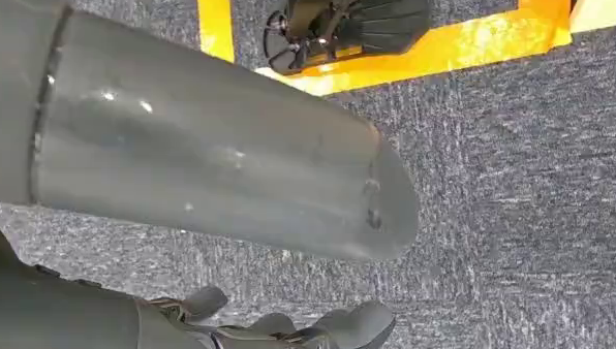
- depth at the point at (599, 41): 54.5 cm
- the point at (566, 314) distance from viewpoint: 54.2 cm
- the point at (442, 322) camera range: 58.8 cm
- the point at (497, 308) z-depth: 56.6 cm
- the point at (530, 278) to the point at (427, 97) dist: 26.1 cm
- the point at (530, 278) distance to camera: 55.6 cm
